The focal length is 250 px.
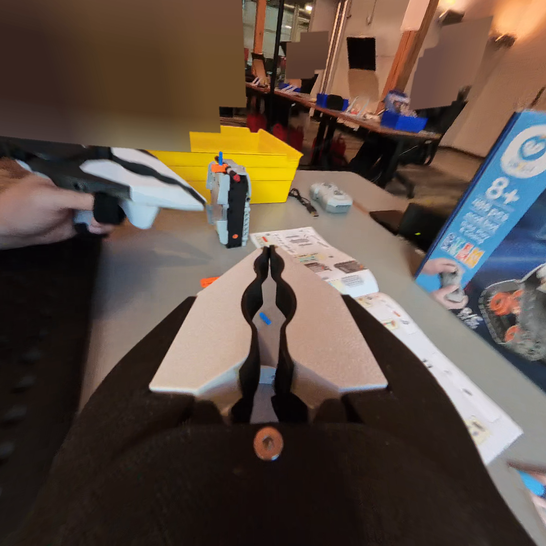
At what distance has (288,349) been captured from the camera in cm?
7.5

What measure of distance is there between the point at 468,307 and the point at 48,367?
43.5cm

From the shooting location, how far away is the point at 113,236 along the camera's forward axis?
35.6 cm

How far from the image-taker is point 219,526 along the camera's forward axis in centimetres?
4.1

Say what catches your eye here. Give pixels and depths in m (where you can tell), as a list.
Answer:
- black mat (30, 326): 0.209 m
- small blue pin (265, 318): 0.276 m
- assembly (229, 204): 0.331 m
- cable (303, 199)
- grey controller (330, 193): 0.527 m

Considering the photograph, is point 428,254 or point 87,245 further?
point 428,254

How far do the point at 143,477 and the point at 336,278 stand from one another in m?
0.306

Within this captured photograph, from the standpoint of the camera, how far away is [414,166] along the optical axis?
4.248 meters

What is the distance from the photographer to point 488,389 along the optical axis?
255mm

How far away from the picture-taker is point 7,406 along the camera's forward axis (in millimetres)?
163

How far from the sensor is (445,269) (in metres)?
0.334

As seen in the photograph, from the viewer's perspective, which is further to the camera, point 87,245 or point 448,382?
point 87,245

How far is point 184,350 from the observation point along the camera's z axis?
0.075 metres

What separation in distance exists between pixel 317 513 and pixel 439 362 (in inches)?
11.42

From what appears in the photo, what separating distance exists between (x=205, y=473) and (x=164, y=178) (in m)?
0.258

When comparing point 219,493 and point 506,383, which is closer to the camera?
point 219,493

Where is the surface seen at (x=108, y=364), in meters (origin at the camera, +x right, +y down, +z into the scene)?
(-0.141, 0.078, 0.215)

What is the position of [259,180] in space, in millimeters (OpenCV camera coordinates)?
(-25, -180, 475)
